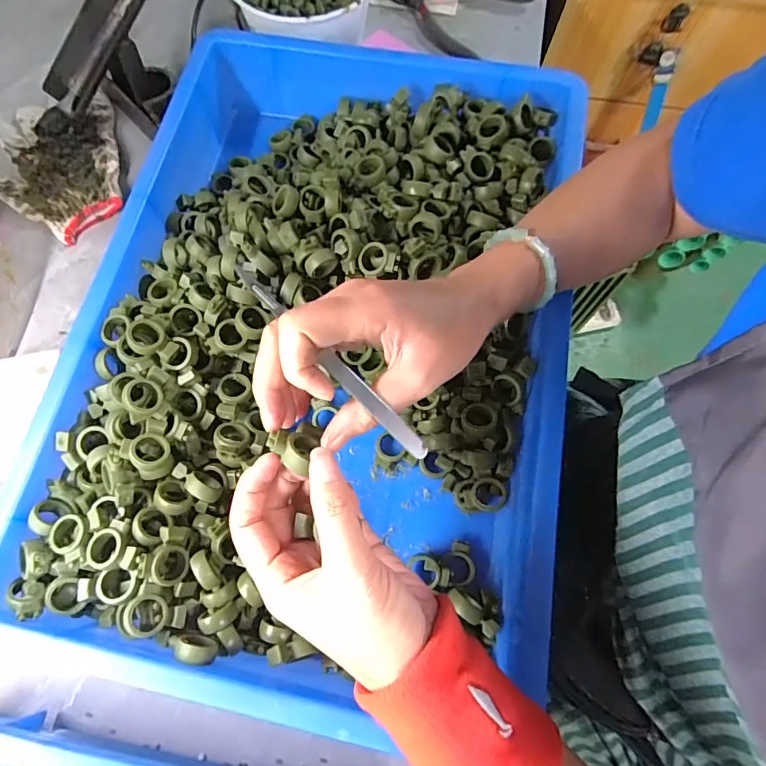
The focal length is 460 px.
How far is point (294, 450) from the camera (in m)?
0.239
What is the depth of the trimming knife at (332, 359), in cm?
23.8
